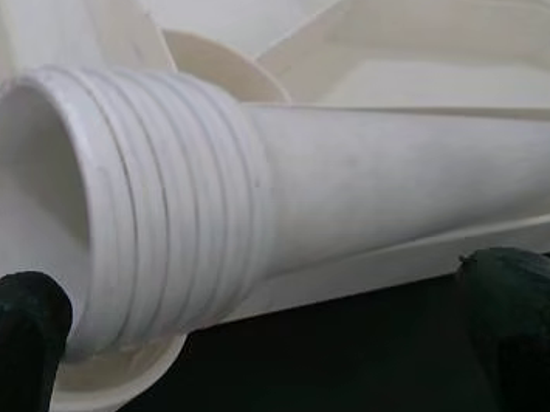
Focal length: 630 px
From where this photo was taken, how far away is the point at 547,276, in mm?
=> 83
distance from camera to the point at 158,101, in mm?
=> 100
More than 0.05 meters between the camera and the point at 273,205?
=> yes
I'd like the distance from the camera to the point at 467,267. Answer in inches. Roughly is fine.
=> 4
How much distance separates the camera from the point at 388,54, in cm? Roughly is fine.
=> 31
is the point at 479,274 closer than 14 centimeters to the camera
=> yes
